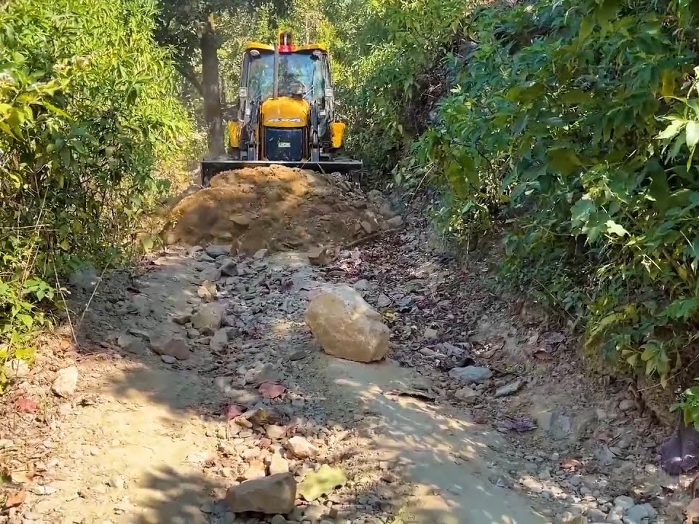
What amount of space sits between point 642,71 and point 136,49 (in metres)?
4.31

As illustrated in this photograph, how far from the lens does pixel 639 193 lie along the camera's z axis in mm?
2758

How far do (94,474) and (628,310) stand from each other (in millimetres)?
2603

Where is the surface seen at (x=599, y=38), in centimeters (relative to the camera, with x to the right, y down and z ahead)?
(111, -99, 291)

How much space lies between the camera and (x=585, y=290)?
380 centimetres

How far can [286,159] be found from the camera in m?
9.09

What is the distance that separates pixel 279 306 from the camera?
17.0 feet

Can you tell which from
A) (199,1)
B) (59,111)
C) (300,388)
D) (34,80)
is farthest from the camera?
(199,1)

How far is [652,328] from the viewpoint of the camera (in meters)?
3.08

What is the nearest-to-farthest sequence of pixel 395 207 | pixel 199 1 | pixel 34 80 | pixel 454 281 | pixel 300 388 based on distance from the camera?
pixel 34 80
pixel 300 388
pixel 454 281
pixel 395 207
pixel 199 1

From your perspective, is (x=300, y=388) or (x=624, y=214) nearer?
(x=624, y=214)

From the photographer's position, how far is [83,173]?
150 inches

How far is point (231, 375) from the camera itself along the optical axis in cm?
401

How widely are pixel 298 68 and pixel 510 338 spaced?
6718 mm

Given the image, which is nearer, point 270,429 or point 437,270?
point 270,429

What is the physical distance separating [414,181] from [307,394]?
413cm

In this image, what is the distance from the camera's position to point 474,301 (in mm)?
5050

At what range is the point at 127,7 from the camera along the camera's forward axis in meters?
5.88

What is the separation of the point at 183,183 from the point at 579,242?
7.48 meters

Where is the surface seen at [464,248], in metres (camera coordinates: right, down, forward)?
(1.00, -0.12, 5.64)

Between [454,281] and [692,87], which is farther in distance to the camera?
[454,281]

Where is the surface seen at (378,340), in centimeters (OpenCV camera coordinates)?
(19, 50, 418)

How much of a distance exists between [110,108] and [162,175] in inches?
189
